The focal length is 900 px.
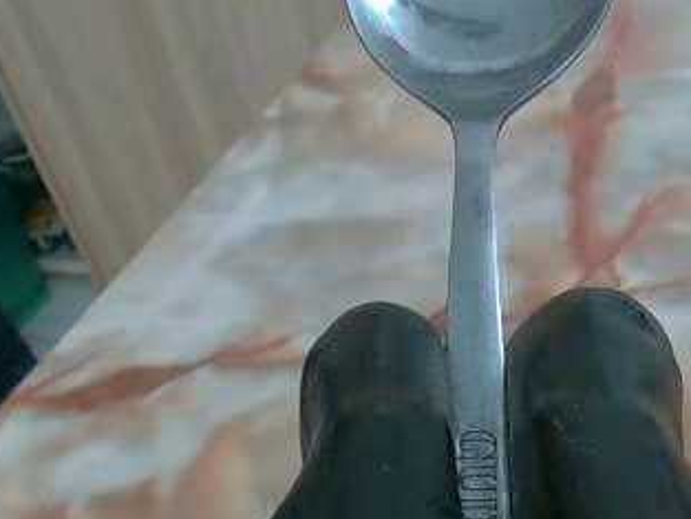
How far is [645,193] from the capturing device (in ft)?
0.92

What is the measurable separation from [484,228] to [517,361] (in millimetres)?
28

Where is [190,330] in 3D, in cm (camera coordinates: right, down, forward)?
(-4.6, 2.1, 27.0)

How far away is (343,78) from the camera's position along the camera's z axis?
40.9cm

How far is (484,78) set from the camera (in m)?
0.13

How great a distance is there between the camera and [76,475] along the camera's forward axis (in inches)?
8.98

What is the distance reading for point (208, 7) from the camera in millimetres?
1045

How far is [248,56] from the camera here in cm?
106.6

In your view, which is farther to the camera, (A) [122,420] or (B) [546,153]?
(B) [546,153]

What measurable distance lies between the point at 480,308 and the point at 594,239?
0.17 metres

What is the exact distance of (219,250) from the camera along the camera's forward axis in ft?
1.00

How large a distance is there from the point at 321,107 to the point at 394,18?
0.26 meters

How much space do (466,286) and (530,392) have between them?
0.087 feet

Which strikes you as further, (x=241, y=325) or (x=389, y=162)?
(x=389, y=162)

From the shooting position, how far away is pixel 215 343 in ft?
0.86

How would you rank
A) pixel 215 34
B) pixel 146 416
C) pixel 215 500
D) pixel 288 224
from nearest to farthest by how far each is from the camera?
1. pixel 215 500
2. pixel 146 416
3. pixel 288 224
4. pixel 215 34

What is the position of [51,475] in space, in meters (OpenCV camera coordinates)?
(-0.074, 0.055, 0.230)

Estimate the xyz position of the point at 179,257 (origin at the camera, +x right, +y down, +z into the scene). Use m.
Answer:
(-0.055, 0.000, 0.307)

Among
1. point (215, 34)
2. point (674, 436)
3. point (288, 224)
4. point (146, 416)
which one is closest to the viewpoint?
point (674, 436)

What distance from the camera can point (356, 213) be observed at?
307 millimetres

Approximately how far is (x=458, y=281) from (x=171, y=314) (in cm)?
18.2

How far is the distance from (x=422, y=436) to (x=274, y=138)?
30.4cm

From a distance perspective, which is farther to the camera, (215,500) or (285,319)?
(285,319)
